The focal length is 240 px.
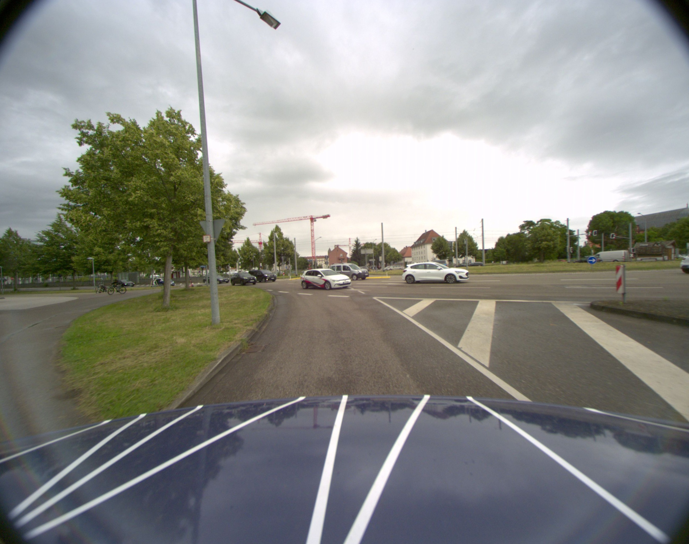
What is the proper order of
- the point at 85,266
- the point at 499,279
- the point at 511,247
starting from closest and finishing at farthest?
the point at 499,279, the point at 85,266, the point at 511,247

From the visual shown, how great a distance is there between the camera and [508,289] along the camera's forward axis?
1202 cm

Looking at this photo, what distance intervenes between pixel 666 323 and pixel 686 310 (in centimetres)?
194

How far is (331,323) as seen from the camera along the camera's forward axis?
716cm

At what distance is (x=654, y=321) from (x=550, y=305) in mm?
2830

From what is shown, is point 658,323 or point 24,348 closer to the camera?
point 658,323

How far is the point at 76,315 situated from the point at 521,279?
82.7ft

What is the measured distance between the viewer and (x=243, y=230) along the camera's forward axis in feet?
69.8

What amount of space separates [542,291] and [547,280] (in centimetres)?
545

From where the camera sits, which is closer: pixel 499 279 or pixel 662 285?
pixel 662 285

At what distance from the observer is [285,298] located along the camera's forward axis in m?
13.9

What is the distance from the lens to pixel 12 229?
4992cm

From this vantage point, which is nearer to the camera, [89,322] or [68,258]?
[89,322]

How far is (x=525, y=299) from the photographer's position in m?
9.30

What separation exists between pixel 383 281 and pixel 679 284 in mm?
15985

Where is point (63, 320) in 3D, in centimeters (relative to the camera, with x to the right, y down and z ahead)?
(-1200, 195, 1028)

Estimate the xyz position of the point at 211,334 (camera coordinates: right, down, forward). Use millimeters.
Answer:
(-3574, 1580, 6455)

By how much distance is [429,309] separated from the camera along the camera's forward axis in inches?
325

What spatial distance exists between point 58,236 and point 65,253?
14.1ft

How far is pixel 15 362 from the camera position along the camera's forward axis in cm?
516

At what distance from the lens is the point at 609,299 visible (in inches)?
331

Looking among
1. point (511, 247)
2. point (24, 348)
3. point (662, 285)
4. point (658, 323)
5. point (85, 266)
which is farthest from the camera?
point (511, 247)

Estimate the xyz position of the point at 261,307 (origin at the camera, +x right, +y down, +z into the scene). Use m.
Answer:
(-3.58, 1.40, 10.33)
